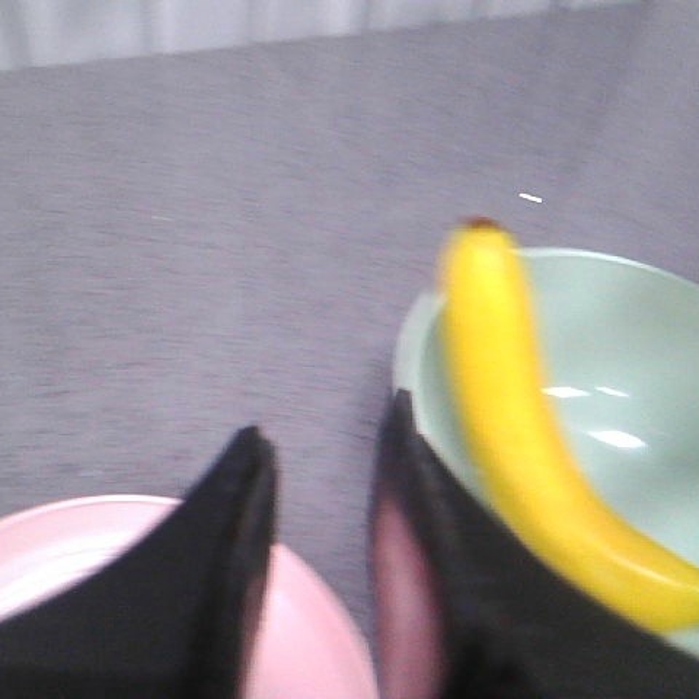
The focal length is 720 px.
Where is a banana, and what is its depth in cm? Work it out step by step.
Location: (536, 487)
Opposite edges: (445, 298), (693, 625)
Size in the image = sqrt((693 - 445)^2 + (625 - 298)^2) = 410 px
Actual size: about 15.8 cm
Distance = focal length * actual size / size in the image = 720 * 15.8 / 410 = 27.7 cm
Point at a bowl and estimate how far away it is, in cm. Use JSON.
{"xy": [676, 392], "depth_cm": 35.6}
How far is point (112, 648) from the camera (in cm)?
6.0
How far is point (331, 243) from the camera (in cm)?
46.6
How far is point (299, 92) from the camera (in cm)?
58.7
